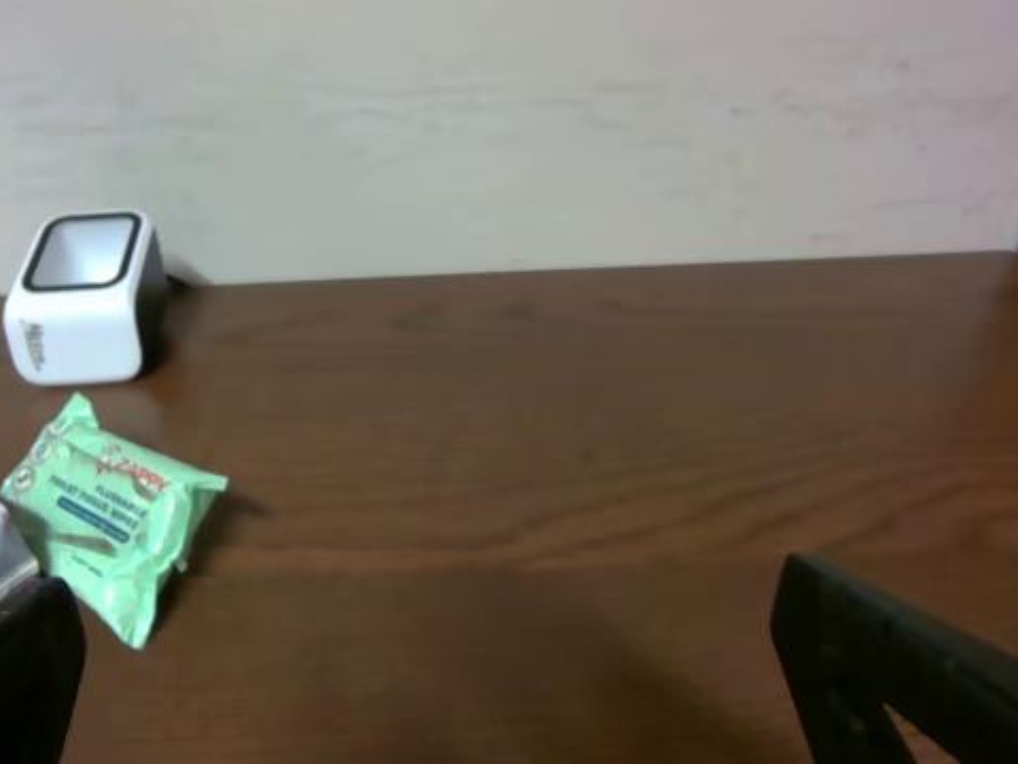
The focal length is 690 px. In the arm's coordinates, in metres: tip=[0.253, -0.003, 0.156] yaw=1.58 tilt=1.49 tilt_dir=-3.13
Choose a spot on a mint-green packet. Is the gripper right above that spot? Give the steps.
Mint-green packet: pixel (109, 501)
Spot straight below the gripper: below the image
Offset right in the image ≈ -0.144 m
Offset up in the image ≈ 0.177 m
Image right, in the arm's axes = (cos(yaw), sin(yaw)) = (cos(1.58), sin(1.58)) = (-0.009, 1.000)
Image up, in the arm's axes = (-sin(yaw), cos(yaw)) = (-1.000, -0.009)
Move = offset right × image right + offset up × image up = -0.144 × (-0.009, 1.000) + 0.177 × (-1.000, -0.009) = (-0.176, -0.146) m
Target = tip + move = (0.253, -0.003) + (-0.176, -0.146) = (0.077, -0.149) m
Distance to move = √((-0.176)² + (-0.146)²) = 0.229 m
Lined up (within 0.02 m)? 0.229 ≥ 0.02, so no
